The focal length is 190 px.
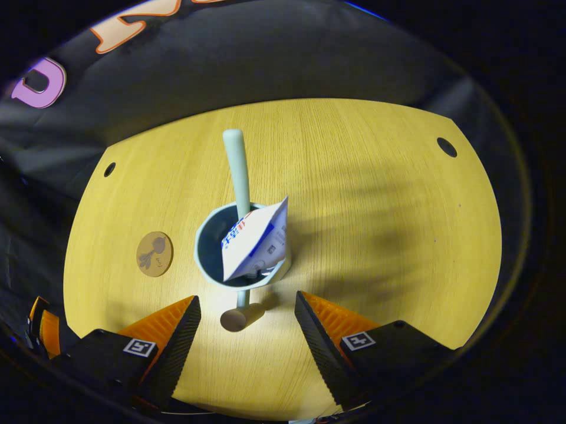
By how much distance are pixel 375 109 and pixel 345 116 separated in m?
0.089

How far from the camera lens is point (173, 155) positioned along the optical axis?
327 millimetres

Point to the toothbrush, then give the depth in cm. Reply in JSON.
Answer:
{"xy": [238, 167], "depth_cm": 11.6}

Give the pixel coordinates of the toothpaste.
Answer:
[257, 239]

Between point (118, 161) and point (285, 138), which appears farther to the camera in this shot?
point (118, 161)

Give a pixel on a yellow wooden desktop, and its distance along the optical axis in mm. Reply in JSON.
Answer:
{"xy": [375, 194], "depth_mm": 248}

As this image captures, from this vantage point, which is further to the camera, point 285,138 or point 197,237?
point 285,138

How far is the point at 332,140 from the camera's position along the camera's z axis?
29.4 cm

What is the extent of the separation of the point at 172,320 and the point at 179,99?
463 millimetres

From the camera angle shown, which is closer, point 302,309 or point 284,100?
point 302,309

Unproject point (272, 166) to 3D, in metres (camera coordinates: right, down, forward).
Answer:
(-0.014, -0.079, 0.285)

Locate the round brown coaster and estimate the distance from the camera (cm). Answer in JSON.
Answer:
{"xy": [155, 254], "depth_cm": 24.1}

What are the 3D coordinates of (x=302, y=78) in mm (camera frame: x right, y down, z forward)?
(57, -304, 288)

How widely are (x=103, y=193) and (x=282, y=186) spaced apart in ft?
1.507

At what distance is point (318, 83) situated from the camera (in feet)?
0.985

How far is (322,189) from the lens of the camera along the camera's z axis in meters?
0.260

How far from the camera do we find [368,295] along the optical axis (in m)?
0.198

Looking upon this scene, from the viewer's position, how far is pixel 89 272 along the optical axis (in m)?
0.232

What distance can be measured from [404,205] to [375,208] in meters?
0.050

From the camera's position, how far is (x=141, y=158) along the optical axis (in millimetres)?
344

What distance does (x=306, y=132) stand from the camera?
1.004 ft
